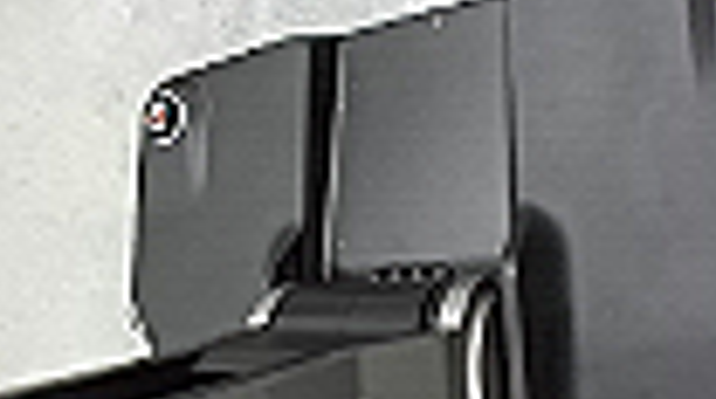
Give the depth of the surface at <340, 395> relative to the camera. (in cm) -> Roughly 28.8 cm.
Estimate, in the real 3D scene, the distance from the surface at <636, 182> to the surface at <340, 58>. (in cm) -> Around 31.2 cm.
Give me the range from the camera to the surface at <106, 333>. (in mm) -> 1106 mm or so.
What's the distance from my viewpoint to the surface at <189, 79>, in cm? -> Around 65.5 cm.
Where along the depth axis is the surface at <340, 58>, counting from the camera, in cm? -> Close to 60.9 cm.
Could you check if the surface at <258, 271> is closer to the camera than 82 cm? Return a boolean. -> True
